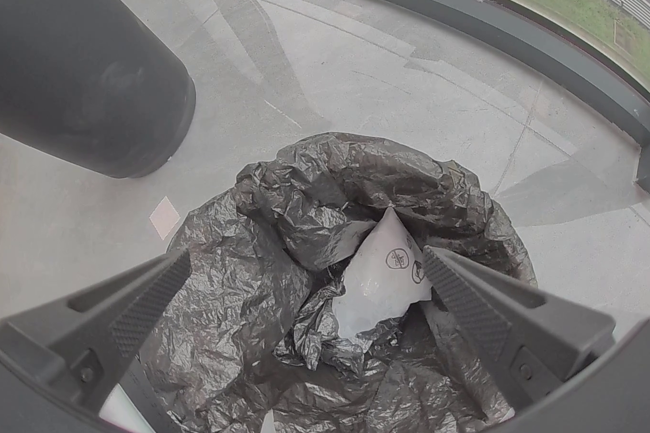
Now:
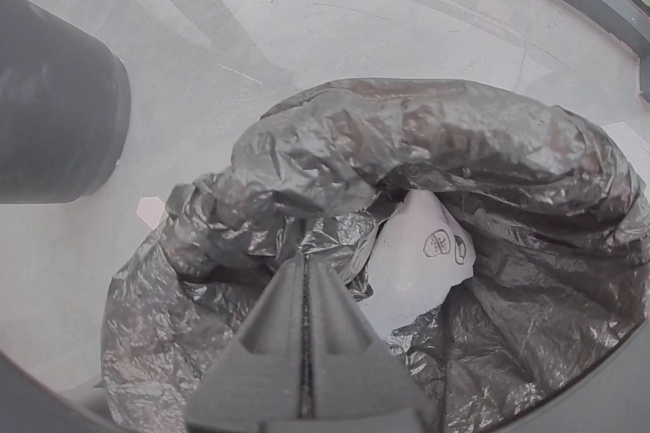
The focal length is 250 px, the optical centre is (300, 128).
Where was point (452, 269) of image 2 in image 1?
[409, 285]
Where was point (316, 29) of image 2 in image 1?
[352, 92]
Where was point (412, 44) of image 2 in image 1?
[424, 116]
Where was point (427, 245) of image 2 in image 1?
[388, 258]
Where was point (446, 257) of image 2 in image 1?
[404, 272]
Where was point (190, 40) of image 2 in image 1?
[253, 79]
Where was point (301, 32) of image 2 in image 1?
[340, 92]
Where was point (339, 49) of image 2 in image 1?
[366, 110]
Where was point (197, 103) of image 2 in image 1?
[248, 129]
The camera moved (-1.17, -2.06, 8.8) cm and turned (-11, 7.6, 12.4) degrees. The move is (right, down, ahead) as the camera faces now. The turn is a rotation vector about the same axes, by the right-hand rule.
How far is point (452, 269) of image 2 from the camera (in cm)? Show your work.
Match in image 1: (409, 285)
Lens distortion: too large to triangulate
Depth by eye ≈ 16.2 cm
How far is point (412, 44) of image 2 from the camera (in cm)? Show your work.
Match in image 1: (424, 116)
Lens distortion: too large to triangulate
Depth by eye ≈ 30.3 cm
